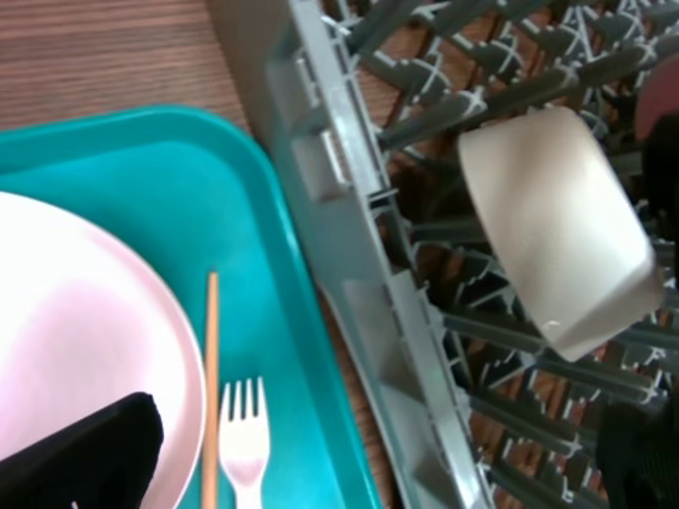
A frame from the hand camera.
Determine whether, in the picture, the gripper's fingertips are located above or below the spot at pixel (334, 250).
below

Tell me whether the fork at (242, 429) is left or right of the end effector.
left

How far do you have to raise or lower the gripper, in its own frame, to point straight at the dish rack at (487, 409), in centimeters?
down 11.6

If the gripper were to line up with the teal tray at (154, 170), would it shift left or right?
left

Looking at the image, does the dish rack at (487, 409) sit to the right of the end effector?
yes

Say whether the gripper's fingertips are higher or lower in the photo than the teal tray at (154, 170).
lower

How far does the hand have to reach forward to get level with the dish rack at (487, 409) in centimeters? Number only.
12.0

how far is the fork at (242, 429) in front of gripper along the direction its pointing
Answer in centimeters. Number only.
9.9

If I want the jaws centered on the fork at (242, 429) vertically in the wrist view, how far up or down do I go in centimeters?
down 10.9

